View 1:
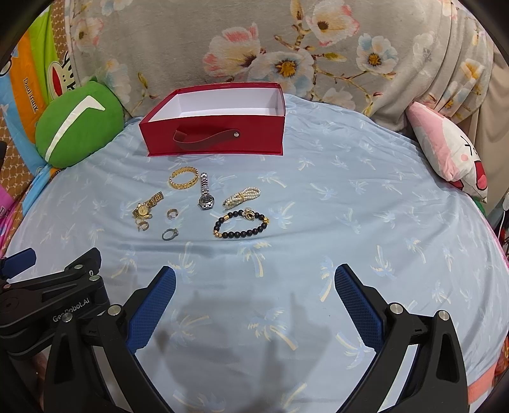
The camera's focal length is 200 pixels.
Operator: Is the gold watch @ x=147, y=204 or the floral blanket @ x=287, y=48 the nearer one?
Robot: the gold watch
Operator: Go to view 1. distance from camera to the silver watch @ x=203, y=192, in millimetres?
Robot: about 321 mm
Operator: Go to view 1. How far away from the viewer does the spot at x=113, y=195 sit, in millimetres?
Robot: about 318 mm
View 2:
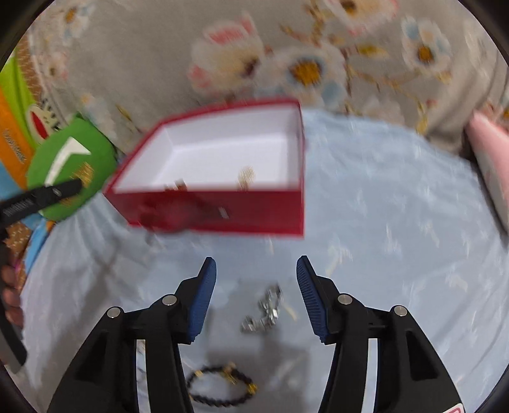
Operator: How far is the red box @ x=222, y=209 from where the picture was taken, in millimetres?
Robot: about 240 mm
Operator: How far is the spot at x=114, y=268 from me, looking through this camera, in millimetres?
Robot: about 263 mm
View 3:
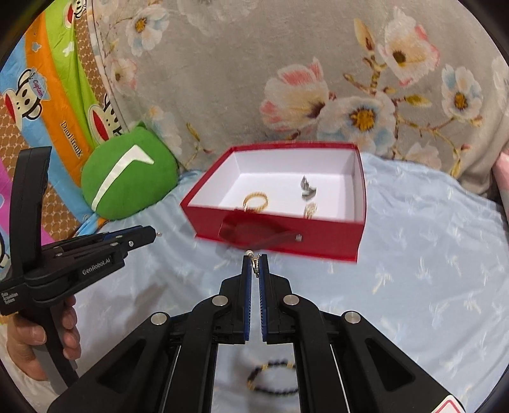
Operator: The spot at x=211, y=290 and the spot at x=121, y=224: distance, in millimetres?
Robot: about 424 mm
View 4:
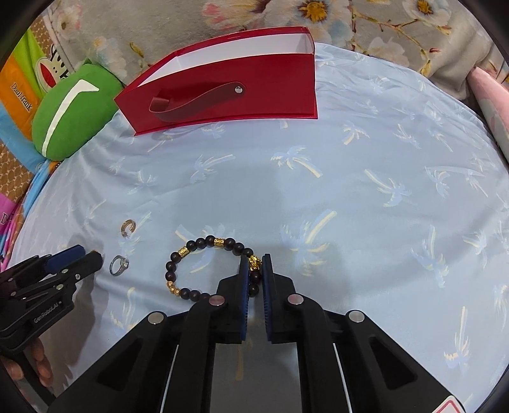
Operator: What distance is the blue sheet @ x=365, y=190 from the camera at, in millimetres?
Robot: about 156 mm
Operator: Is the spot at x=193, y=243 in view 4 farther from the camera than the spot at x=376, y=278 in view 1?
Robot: no
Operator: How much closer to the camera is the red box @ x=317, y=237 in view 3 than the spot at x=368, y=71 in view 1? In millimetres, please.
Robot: 167 mm
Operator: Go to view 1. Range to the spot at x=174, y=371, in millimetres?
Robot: about 138 mm
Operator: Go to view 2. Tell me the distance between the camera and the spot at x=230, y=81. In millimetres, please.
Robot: about 363 mm
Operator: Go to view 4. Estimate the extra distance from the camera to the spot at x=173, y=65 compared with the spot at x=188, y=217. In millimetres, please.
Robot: about 186 mm
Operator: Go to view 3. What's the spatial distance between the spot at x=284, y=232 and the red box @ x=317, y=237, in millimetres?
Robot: about 51 mm
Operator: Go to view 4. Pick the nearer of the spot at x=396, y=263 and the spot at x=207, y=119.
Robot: the spot at x=396, y=263
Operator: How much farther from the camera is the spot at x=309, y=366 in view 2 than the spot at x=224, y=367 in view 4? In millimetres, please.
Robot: 56 mm
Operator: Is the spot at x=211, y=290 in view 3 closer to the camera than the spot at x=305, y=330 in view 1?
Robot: no
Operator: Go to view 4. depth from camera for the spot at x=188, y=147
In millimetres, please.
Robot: about 234 mm
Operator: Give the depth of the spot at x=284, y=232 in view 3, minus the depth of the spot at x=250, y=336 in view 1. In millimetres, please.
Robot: 124 mm
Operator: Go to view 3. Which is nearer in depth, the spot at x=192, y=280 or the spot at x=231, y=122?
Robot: the spot at x=192, y=280
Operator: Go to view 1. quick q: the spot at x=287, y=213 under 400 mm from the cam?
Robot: yes
